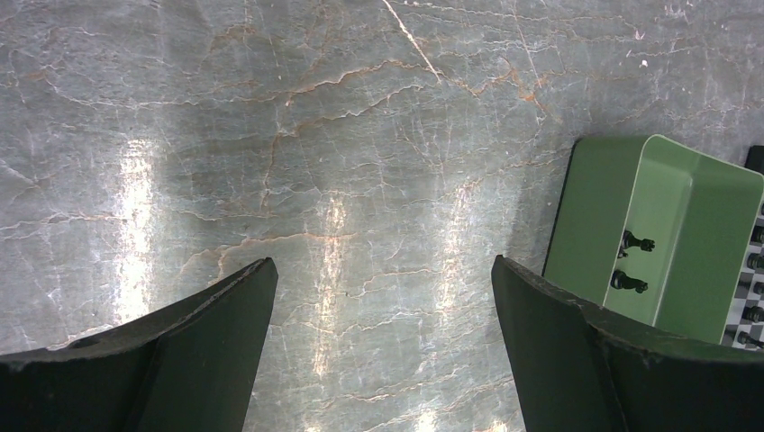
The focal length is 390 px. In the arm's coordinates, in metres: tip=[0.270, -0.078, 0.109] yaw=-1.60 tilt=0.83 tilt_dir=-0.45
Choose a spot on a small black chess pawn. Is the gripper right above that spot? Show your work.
Small black chess pawn: at (622, 283)
Where the gripper would land: (317, 225)
Error right in the picture: about 0.284 m
Error up in the picture: about -0.073 m
Picture right, in the arm's axes = (cos(yaw), sin(yaw)) = (cos(-1.60), sin(-1.60)) = (-0.029, -1.000)
Picture up, in the arm's axes = (-sin(yaw), cos(yaw)) = (1.000, -0.029)
Move = error right * picture right + error up * picture up = 0.284 * (-0.029, -1.000) + (-0.073) * (1.000, -0.029) = (-0.081, -0.282) m
New position = tip + move = (0.270, -0.078) + (-0.081, -0.282) = (0.189, -0.360) m
Length of the move = sqrt((-0.081)^2 + (-0.282)^2) = 0.293 m
Lined up (within 0.02 m)? 0.293 >= 0.02, so no
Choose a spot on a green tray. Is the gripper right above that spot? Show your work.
Green tray: at (648, 188)
Where the gripper would land: (317, 225)
Error right in the picture: about 0.319 m
Error up in the picture: about 0.014 m
Picture right, in the arm's axes = (cos(yaw), sin(yaw)) = (cos(-1.60), sin(-1.60)) = (-0.029, -1.000)
Picture up, in the arm's axes = (-sin(yaw), cos(yaw)) = (1.000, -0.029)
Move = error right * picture right + error up * picture up = 0.319 * (-0.029, -1.000) + 0.014 * (1.000, -0.029) = (0.005, -0.319) m
New position = tip + move = (0.270, -0.078) + (0.005, -0.319) = (0.275, -0.397) m
Length of the move = sqrt(0.005^2 + (-0.319)^2) = 0.319 m
Lined up (within 0.02 m)? 0.319 >= 0.02, so no
